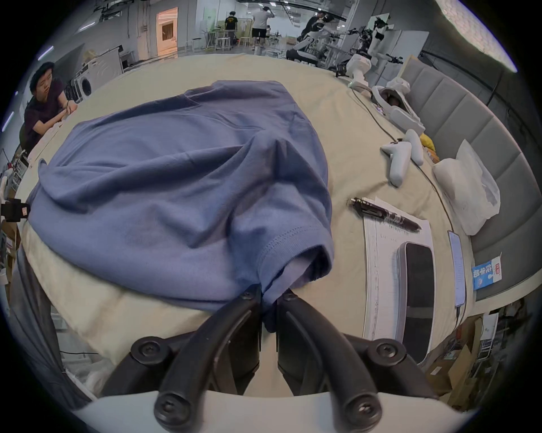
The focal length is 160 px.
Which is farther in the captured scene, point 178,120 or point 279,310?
point 178,120

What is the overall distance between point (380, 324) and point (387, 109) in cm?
59.8

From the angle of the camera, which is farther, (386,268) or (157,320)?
(386,268)

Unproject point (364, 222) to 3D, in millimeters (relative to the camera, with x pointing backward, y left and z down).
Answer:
(-164, -107, 7)

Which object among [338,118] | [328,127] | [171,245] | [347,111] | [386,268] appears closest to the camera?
[171,245]

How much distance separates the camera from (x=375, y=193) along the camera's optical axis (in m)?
0.191

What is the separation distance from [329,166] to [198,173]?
0.160 metres

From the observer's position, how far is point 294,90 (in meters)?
0.312

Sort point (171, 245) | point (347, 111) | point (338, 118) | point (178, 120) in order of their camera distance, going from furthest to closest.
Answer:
point (347, 111), point (338, 118), point (178, 120), point (171, 245)

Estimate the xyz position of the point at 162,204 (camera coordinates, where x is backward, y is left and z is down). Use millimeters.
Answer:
(-128, 102, -12)

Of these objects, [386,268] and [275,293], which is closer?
[275,293]

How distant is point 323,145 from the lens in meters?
0.215

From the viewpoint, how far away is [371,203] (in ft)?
0.572

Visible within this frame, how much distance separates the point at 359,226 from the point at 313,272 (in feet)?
0.268

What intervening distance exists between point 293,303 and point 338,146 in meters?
0.233

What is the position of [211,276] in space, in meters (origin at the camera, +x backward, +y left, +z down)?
(-0.112, 0.046, 0.046)

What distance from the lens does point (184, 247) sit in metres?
0.120

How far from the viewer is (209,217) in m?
0.128

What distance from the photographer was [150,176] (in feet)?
0.430

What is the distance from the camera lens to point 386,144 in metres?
0.255

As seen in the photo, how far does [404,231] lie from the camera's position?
169 millimetres

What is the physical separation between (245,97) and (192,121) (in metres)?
0.110

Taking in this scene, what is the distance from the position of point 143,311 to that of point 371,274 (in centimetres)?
21.3
